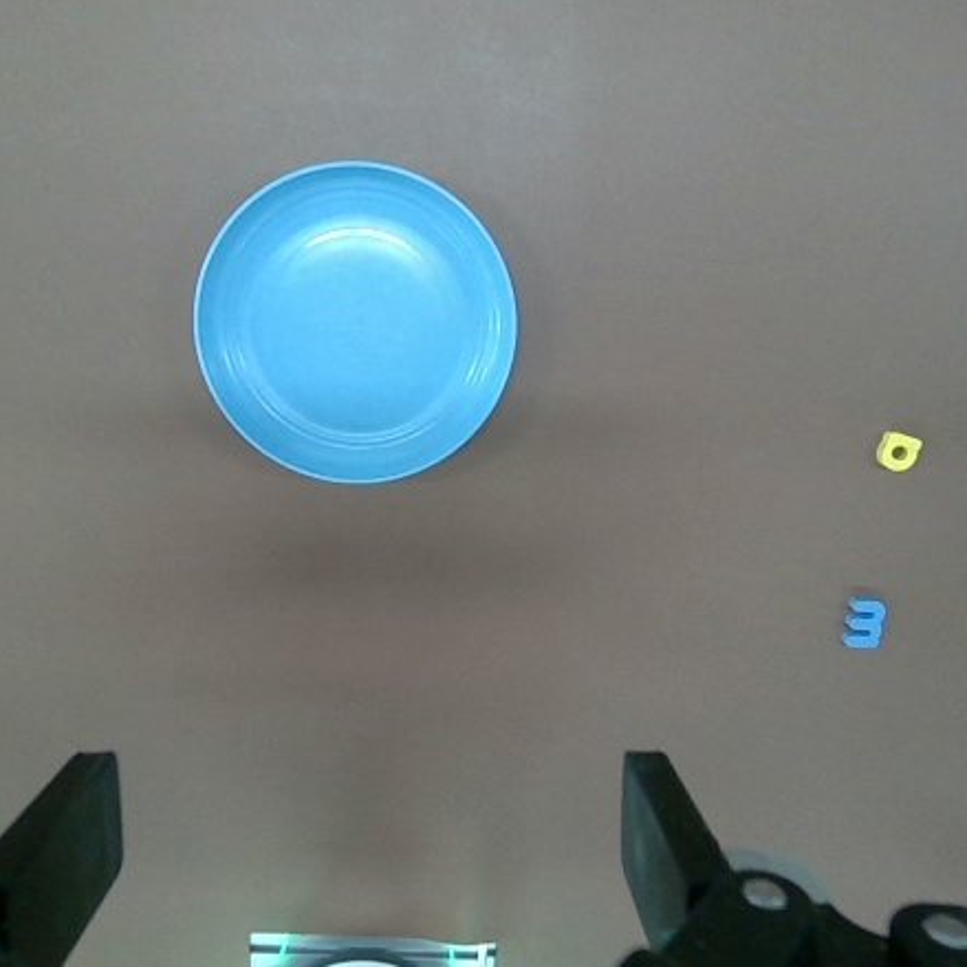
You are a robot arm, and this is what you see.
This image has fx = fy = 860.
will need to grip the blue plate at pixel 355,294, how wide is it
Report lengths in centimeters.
Approximately 19.7cm
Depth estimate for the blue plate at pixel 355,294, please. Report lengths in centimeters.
Approximately 53.7cm
